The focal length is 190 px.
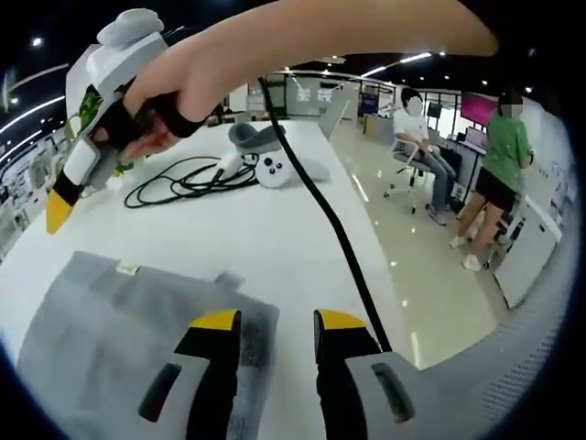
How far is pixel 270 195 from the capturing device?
0.308 meters

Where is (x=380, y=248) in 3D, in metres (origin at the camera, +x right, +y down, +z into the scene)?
(0.110, 0.030, 0.205)

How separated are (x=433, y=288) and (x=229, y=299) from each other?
1490mm

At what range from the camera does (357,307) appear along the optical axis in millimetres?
146

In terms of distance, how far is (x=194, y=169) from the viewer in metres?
0.427

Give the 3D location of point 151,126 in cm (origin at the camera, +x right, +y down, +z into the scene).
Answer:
(-11.2, -8.1, 11.9)

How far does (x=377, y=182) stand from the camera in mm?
2413

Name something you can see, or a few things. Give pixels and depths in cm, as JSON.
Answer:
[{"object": "grey stand", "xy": [249, 137], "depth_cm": 44.2}, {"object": "white controller", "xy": [272, 170], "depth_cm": 32.4}, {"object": "white table", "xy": [275, 229], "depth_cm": 23.6}]

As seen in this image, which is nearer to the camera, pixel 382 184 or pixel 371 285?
pixel 371 285

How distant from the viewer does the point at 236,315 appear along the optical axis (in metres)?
0.100

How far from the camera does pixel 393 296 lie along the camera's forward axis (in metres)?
0.152

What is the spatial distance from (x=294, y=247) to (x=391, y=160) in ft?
12.270

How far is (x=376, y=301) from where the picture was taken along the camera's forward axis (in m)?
0.150

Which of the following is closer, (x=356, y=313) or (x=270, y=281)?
(x=356, y=313)

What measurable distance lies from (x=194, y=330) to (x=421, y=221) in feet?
7.240

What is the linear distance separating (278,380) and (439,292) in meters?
1.491

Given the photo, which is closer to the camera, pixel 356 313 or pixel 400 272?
pixel 356 313

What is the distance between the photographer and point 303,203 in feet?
0.943
